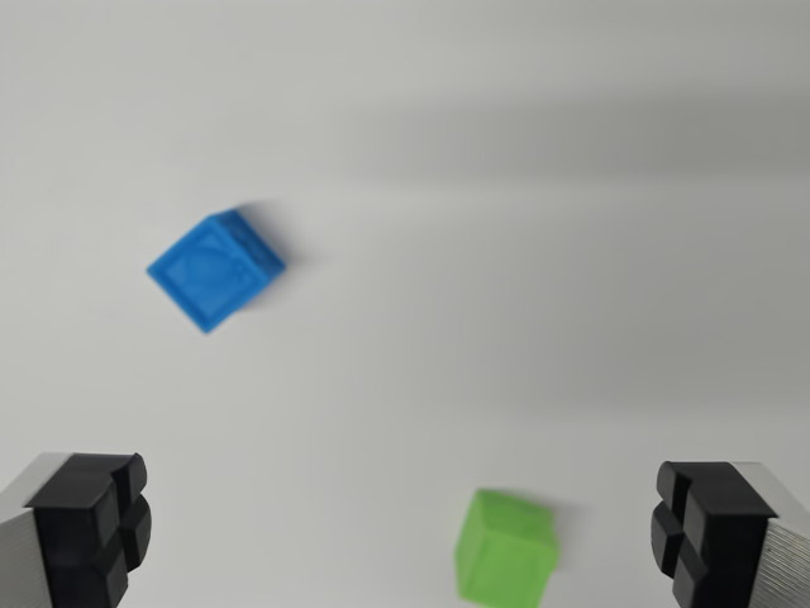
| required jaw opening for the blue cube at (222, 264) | 69 mm. |
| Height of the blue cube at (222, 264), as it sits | 50 mm. |
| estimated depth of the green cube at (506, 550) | 428 mm. |
